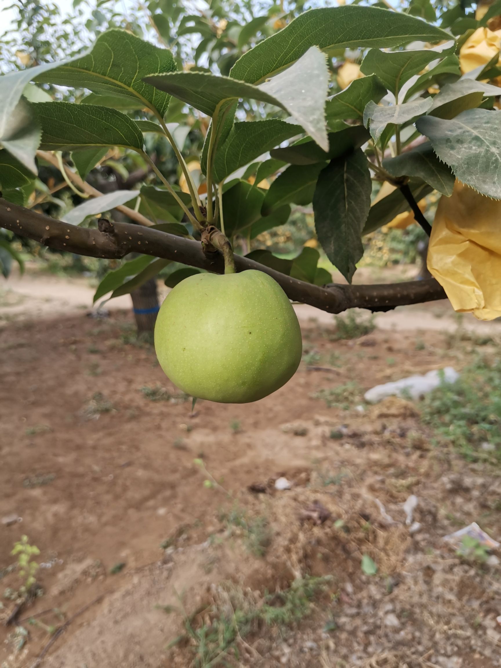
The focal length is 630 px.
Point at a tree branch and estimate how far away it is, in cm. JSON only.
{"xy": [415, 209], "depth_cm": 45.2}
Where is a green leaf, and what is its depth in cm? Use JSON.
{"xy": [332, 37], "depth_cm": 32.7}
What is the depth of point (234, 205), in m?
0.474
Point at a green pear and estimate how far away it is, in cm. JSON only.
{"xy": [228, 337], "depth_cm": 36.4}
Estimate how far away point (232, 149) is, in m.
0.391
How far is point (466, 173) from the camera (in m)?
0.346
